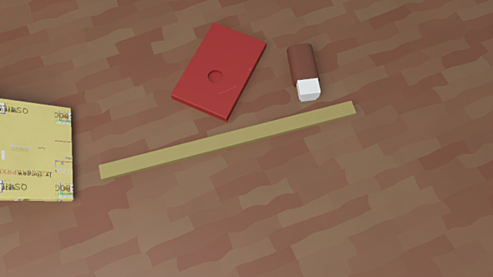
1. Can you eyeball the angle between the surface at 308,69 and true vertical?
88°
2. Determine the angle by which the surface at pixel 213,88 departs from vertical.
90°
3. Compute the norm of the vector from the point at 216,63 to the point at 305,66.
78 mm
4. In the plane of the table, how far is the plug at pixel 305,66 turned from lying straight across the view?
82°
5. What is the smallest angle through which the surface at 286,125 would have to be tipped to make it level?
0°
